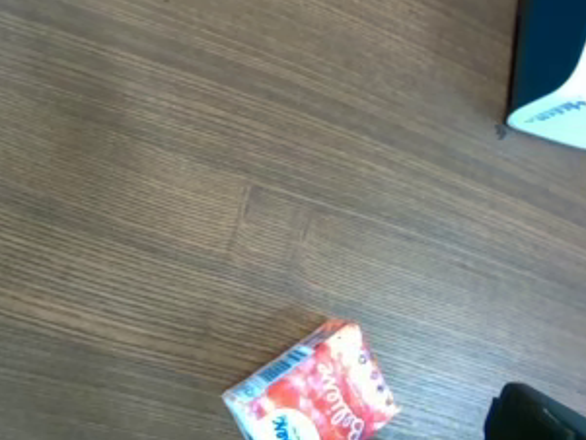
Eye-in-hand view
[request] Need the farther of pixel (359, 16) and pixel (100, 219) from the camera.
[reply] pixel (359, 16)
[request] Camera distance of pixel (427, 119)?
[reply] approx. 390 mm
[request] Which is nearer to the camera, would you say: pixel (36, 265) or pixel (557, 357)?
[reply] pixel (36, 265)
[request] Q: distance between pixel (36, 265) and pixel (121, 380)?
[reply] approx. 69 mm
[request] How far back from the lens is pixel (121, 380)?
[reply] approx. 296 mm
